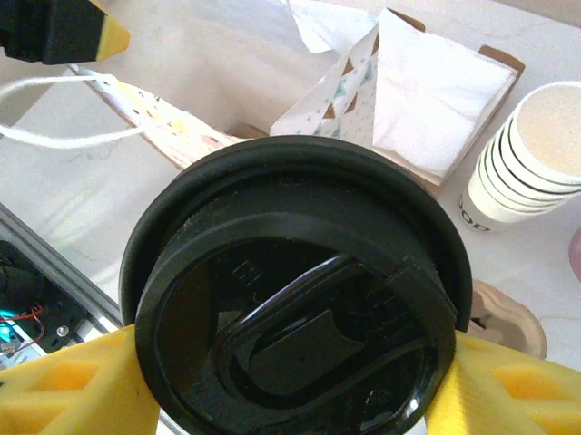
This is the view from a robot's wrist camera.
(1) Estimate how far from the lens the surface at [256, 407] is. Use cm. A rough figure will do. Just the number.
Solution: 8
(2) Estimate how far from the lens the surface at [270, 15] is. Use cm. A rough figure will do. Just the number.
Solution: 28
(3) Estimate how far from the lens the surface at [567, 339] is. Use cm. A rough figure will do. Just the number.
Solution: 39
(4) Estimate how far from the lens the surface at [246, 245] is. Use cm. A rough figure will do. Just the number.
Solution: 8
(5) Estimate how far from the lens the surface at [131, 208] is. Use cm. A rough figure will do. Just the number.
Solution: 53
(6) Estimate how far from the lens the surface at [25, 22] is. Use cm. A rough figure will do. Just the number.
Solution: 24
